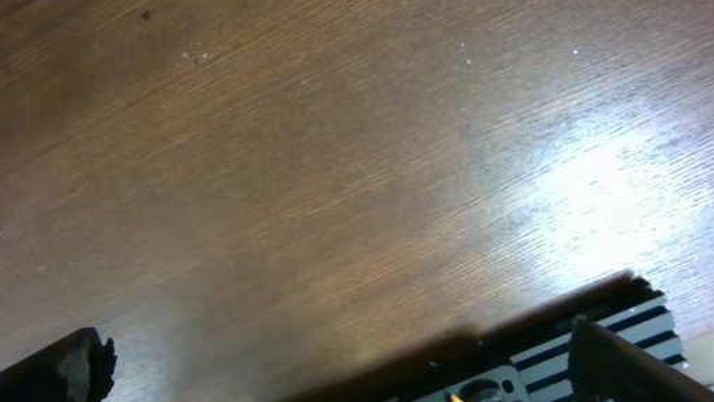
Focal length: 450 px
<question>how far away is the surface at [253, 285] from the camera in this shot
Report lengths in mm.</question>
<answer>About 298 millimeters.</answer>
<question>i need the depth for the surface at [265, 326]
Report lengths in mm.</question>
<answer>About 309 millimeters.</answer>
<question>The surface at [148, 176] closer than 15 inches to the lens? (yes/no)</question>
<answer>Yes.</answer>
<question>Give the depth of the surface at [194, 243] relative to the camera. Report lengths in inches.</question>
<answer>About 11.3 inches.</answer>
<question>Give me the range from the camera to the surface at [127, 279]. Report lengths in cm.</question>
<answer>About 29.2 centimeters.</answer>
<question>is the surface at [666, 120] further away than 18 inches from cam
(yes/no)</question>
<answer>No.</answer>
